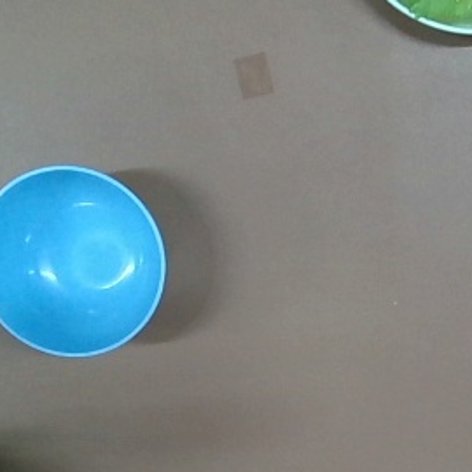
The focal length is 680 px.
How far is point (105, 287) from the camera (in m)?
0.518
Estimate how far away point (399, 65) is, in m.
0.496
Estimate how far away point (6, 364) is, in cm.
54.3
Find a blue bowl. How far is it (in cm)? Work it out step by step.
Location: (67, 249)
Endpoints: (69, 166), (69, 355)
Span in pixels = 355 - 166 = 189 px
Real span ~ 13.3 cm
Distance = focal length * real span / span in pixels = 680 * 13.3 / 189 = 47.9 cm
